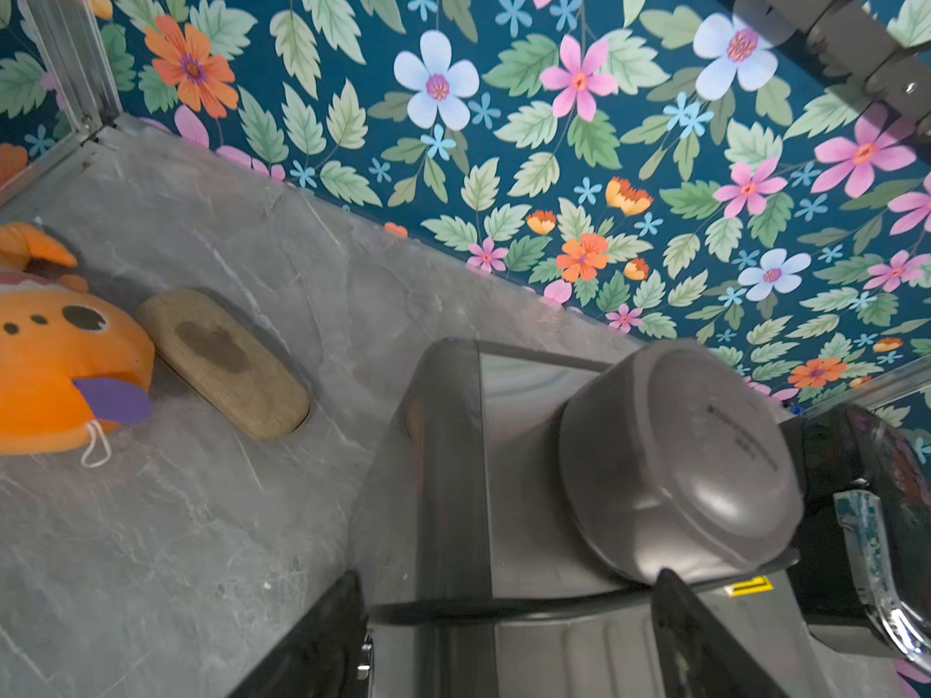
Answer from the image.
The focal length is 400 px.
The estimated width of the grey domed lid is 0.068 m.
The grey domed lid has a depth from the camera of 0.117 m.
